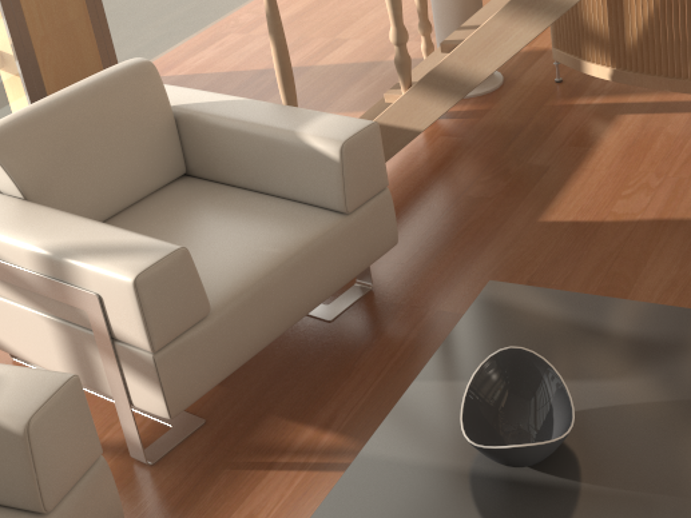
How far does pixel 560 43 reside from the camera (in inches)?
179

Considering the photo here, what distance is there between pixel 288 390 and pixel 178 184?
0.71 metres

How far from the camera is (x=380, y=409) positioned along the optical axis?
3.03 m

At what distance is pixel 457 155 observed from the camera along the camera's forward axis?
4234 millimetres

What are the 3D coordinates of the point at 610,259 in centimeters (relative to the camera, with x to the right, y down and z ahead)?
(78, 0, 346)

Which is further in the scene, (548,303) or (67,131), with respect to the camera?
(67,131)

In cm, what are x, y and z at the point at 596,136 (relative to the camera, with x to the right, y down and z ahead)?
(90, -44, 418)

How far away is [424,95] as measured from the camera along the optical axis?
11.0 ft

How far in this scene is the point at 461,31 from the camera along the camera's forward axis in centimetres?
338

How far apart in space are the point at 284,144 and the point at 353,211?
0.86 ft

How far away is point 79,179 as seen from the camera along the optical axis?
323 centimetres

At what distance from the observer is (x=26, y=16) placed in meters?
4.94

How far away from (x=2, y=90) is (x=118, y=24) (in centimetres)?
76

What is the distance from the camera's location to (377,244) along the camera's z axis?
3276 millimetres

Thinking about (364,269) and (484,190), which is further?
(484,190)

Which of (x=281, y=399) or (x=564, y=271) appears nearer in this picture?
(x=281, y=399)

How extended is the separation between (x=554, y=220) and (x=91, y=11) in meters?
2.56

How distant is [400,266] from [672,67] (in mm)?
1329

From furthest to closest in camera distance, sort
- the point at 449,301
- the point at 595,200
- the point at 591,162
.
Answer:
the point at 591,162, the point at 595,200, the point at 449,301

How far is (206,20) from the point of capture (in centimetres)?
599

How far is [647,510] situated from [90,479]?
3.53ft

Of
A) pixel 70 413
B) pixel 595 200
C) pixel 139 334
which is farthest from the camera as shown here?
pixel 595 200

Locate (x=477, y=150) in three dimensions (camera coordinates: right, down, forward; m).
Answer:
(0.48, -0.39, 4.24)
